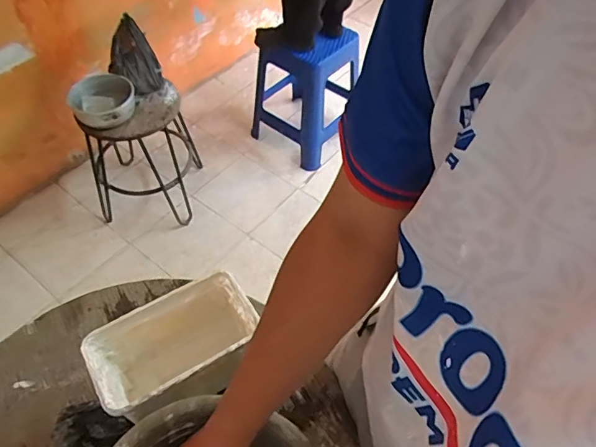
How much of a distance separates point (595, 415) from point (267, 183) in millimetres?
1765

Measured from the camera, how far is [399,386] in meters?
0.339

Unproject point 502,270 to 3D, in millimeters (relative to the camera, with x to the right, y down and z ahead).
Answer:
(108, 25, 247)

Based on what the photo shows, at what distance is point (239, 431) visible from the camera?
447mm

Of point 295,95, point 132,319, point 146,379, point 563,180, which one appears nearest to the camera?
point 563,180

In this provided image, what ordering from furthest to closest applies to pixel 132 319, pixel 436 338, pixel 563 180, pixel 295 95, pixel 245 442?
1. pixel 295 95
2. pixel 132 319
3. pixel 245 442
4. pixel 436 338
5. pixel 563 180

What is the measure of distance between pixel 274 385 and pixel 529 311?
10.62 inches

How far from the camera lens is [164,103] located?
152.7 cm

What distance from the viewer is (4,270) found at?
5.500 ft

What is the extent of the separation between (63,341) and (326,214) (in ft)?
1.682

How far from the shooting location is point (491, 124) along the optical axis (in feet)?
0.710

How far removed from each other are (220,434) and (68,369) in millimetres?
350

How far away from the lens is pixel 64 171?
1920mm

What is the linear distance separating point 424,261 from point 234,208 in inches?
62.69

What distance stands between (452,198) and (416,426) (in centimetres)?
18.2

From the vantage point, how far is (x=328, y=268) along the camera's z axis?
0.426 m

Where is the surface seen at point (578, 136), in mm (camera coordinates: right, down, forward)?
(114, -35, 191)

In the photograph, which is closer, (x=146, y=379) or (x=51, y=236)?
(x=146, y=379)

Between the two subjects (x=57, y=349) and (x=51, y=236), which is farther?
(x=51, y=236)

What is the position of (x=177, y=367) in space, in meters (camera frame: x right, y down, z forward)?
(-0.177, 0.212, 0.690)

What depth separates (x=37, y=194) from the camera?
1862 mm

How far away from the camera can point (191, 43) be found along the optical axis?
2141mm

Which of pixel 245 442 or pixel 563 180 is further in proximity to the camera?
pixel 245 442
